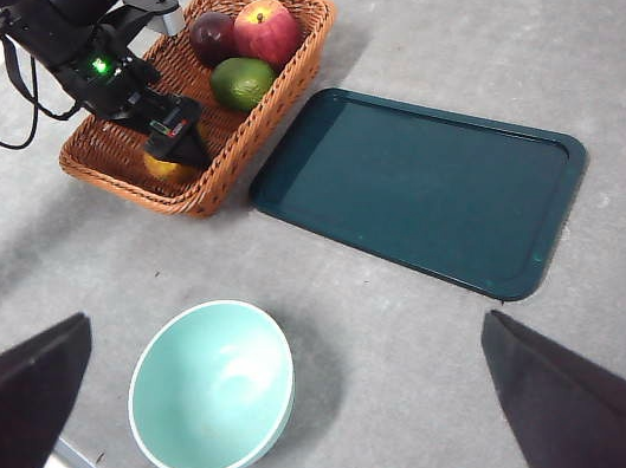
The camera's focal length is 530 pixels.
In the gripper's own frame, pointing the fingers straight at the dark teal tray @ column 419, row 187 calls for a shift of 117 millimetres to the right and 87 millimetres down.
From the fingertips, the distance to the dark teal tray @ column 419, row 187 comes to 367 millimetres.
